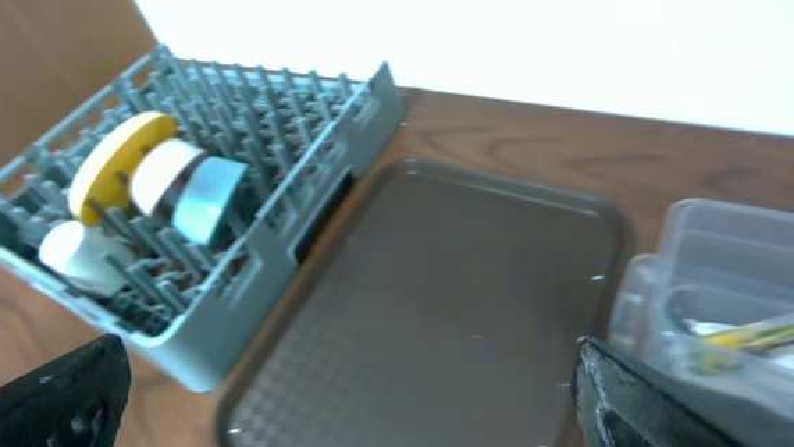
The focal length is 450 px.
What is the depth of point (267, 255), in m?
0.49
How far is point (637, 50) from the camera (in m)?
0.51
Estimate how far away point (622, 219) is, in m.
0.46
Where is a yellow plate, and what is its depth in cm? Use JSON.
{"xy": [116, 156], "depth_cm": 53.3}
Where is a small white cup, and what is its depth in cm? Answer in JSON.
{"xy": [75, 245], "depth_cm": 51.4}
